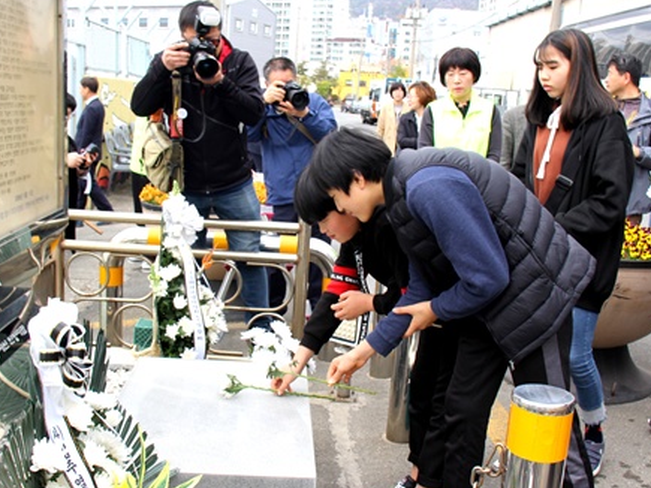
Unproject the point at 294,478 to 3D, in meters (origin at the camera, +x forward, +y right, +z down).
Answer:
(2.47, -0.10, 0.72)

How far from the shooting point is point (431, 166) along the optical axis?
100 inches

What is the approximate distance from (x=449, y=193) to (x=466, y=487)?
1075 mm

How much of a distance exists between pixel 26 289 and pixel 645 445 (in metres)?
3.00

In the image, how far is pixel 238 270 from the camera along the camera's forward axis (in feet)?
15.4

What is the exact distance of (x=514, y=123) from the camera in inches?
242

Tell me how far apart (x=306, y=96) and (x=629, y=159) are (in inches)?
102

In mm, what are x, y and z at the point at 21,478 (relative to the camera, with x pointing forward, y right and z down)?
(1880, -700, 540)

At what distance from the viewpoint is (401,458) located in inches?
149

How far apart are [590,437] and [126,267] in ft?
16.5

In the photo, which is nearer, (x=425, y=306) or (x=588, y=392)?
(x=425, y=306)

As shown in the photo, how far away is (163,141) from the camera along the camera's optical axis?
15.4 ft

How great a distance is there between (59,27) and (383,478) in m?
2.32

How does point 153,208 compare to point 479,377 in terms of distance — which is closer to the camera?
point 479,377

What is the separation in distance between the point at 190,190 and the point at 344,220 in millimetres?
2233

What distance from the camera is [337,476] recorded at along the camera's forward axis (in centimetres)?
360

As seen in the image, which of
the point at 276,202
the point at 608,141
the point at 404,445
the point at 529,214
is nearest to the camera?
the point at 529,214

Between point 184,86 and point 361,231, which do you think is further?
point 184,86

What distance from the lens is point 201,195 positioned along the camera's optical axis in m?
4.89

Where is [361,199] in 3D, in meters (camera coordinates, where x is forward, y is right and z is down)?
(2.68, 0.12, -0.15)

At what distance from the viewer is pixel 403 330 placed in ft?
9.24

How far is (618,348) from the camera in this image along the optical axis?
15.2 ft

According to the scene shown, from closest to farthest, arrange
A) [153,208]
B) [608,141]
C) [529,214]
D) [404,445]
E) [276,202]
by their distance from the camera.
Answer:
[529,214], [608,141], [404,445], [276,202], [153,208]
